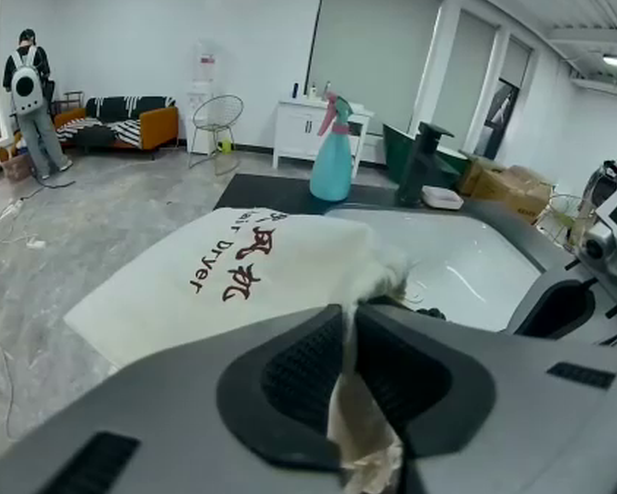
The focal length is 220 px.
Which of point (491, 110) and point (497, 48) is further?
point (491, 110)

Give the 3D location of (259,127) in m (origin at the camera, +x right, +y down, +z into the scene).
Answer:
(-0.653, -1.455, 2.480)

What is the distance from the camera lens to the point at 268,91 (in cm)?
219.3

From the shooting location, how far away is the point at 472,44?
5.393 feet

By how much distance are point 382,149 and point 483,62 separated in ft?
6.77

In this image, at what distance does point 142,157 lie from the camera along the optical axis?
7.235 ft

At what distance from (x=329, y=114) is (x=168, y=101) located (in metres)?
3.02

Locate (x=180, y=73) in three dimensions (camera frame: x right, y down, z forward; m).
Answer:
(-1.653, -1.980, 2.007)

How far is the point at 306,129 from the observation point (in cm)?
206.4

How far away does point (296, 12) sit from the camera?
1600 mm

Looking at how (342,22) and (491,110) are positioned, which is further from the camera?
(491,110)

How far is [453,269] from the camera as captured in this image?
0.32 m

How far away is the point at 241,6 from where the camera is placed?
1.54 m

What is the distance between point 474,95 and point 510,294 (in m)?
3.50

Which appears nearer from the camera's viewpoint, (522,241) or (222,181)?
(522,241)

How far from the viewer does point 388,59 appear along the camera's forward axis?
6.477 feet

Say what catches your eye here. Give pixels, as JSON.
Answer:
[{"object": "drawstring bag", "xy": [239, 266]}]

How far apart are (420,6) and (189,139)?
3367mm
